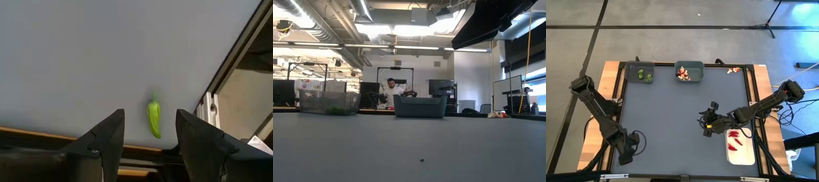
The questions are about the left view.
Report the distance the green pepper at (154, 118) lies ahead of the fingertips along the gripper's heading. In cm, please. 8.7 centimeters more.
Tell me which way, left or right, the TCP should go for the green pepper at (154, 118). That's right.
